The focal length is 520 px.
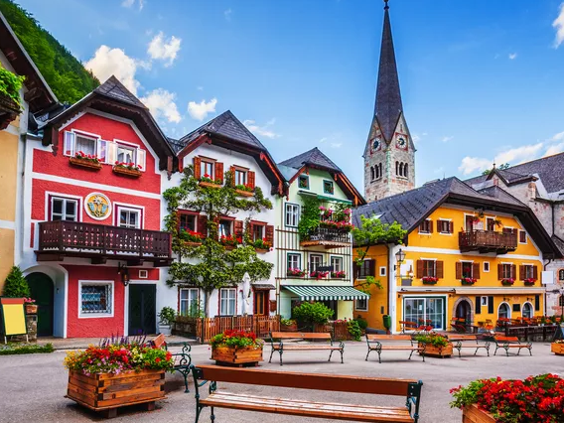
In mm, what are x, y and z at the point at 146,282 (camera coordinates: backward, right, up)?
(-22392, -5903, -3088)

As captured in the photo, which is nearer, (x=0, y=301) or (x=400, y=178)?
(x=0, y=301)

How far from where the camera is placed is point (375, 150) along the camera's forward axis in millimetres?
72585

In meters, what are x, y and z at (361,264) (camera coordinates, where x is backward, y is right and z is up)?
(-33.61, 5.16, -3.43)

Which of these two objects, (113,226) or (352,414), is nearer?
(352,414)

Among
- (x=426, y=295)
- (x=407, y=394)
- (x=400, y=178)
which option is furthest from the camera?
(x=400, y=178)

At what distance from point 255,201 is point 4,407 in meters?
19.2

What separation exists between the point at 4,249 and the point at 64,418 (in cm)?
1222

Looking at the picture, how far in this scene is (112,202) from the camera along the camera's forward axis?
21468mm

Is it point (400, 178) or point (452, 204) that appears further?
point (400, 178)

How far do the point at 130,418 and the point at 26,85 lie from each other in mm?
15735

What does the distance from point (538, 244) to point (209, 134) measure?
28802 millimetres

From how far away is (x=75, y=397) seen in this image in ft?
26.9

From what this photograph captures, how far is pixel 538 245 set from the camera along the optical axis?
40529 mm

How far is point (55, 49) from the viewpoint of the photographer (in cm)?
4675

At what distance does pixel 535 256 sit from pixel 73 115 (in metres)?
34.8

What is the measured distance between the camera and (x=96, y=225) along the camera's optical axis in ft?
63.1

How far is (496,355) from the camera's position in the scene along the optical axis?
795 inches

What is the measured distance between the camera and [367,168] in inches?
2944

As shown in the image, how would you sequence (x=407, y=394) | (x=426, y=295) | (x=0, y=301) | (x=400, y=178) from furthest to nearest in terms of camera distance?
1. (x=400, y=178)
2. (x=426, y=295)
3. (x=0, y=301)
4. (x=407, y=394)

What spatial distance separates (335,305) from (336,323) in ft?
17.5

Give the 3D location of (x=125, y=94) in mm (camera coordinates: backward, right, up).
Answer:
(-22210, -6795, 5069)

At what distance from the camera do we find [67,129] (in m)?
20.2
